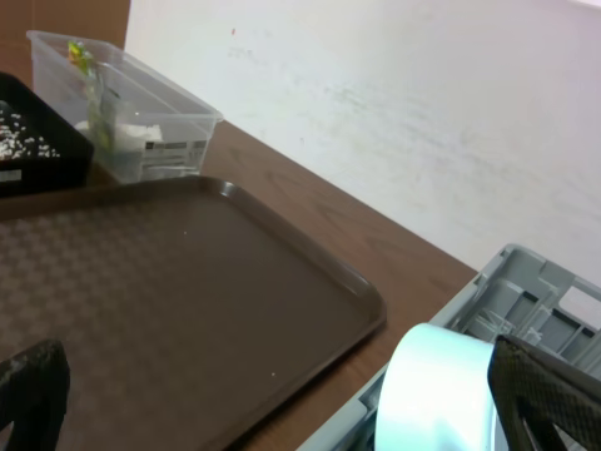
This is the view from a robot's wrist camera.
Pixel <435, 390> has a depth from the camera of twenty centimetres.
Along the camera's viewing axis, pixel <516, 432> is nine centimetres out.
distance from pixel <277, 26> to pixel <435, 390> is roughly sixty-eight centimetres
